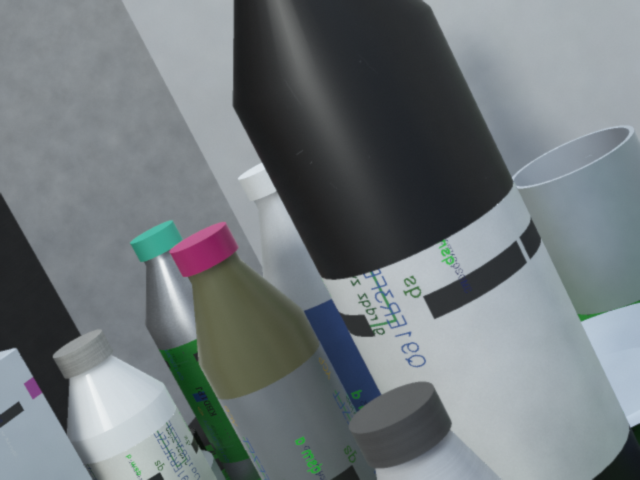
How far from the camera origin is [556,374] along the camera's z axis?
508 mm

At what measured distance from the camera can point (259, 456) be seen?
2.014 feet

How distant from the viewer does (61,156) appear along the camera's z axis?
385.7 cm

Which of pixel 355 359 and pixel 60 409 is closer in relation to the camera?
pixel 355 359

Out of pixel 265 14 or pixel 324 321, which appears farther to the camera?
pixel 324 321

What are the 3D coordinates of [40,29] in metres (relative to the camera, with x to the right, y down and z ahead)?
(-0.821, -0.619, 3.809)

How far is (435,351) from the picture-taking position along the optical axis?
50.0 centimetres

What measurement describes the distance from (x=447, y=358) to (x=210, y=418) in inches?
13.15

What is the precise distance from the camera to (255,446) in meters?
0.612

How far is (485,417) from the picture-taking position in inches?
19.85

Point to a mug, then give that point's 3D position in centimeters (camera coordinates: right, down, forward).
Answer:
[590,215], at (16.1, -1.5, 77.2)

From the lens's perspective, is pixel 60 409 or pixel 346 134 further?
pixel 60 409

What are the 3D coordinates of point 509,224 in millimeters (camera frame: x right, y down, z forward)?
(74, -6, 503)

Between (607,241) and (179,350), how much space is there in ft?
0.876

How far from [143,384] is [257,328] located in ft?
0.435

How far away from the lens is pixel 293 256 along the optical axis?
0.674 metres

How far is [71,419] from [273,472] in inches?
5.67

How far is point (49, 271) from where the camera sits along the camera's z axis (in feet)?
12.727
